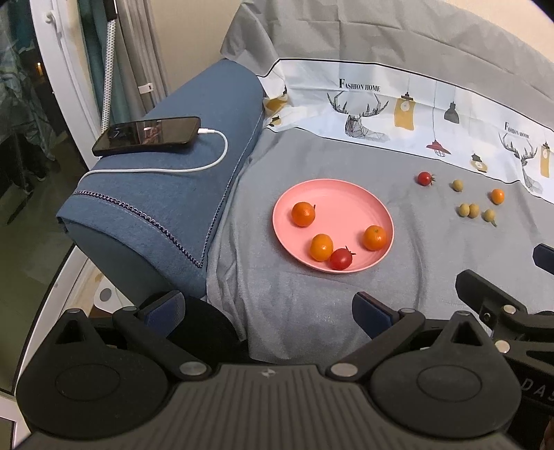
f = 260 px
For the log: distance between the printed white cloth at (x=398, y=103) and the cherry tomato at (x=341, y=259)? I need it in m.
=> 0.565 m
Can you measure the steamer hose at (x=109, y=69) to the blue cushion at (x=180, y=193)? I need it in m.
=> 0.579 m
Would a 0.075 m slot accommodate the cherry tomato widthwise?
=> yes
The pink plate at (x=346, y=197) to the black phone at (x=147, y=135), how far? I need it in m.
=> 0.353 m
